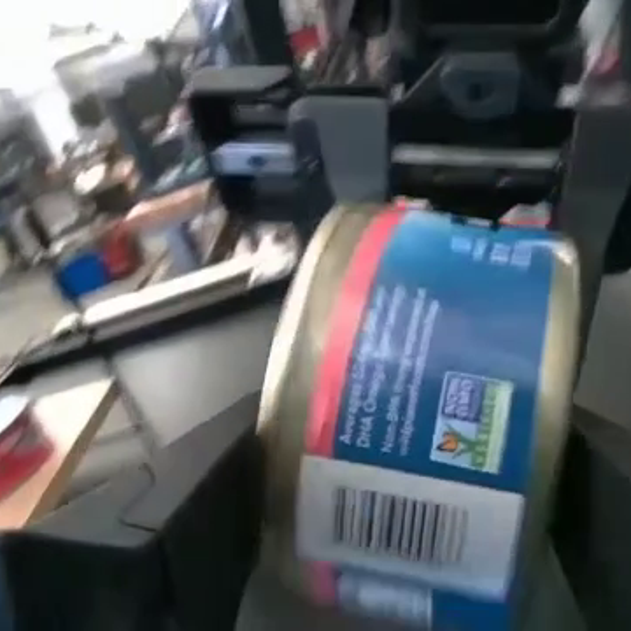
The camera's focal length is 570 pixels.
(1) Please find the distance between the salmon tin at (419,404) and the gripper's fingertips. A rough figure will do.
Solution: 28 mm
